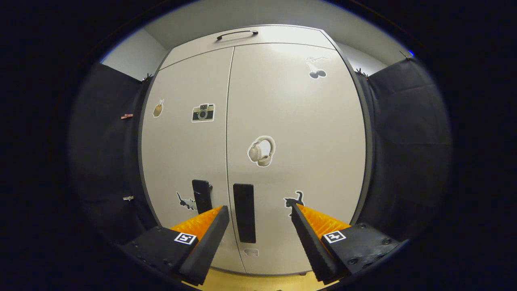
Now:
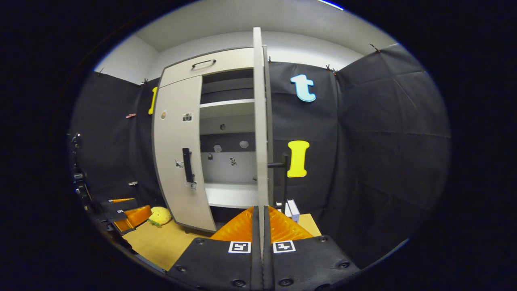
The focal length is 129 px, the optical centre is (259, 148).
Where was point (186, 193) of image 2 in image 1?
hidden
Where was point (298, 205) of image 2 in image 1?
hidden
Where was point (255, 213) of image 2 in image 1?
on the gripper
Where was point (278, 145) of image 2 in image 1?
hidden
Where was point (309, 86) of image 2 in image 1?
hidden
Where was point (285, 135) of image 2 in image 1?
hidden
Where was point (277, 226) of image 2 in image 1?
on the gripper
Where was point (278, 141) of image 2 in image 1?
hidden
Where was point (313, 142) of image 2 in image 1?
hidden
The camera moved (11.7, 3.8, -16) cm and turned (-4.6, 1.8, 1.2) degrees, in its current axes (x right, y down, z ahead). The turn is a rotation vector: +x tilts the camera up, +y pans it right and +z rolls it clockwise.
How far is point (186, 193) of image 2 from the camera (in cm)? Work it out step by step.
In image 1: hidden, so can't triangulate
Depth ≈ 43.7 cm
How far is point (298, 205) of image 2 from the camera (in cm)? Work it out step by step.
In image 1: hidden, so can't triangulate
Depth ≈ 83.3 cm
